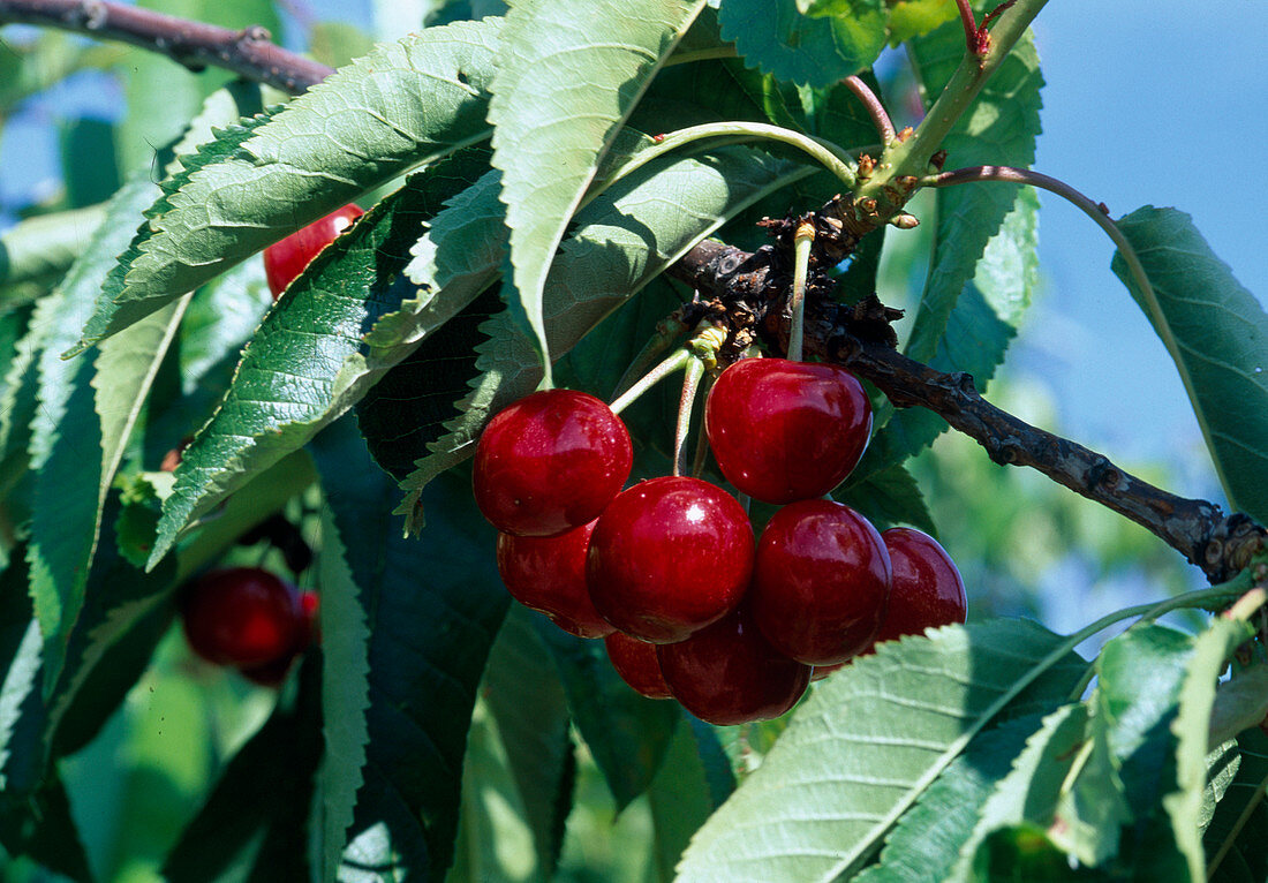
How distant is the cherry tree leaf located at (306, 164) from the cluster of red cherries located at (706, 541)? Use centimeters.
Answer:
It comes to 8.0 cm.
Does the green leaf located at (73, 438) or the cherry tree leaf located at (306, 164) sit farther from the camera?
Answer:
The green leaf is the farther one.
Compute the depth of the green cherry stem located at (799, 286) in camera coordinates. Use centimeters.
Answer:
Around 24.8 cm.
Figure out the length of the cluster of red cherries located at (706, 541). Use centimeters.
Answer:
7.0 cm, roughly.
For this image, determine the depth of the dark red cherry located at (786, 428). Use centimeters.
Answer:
Estimated at 22.6 cm.
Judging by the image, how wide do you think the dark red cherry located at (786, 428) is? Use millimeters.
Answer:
I'd put it at 23 mm.
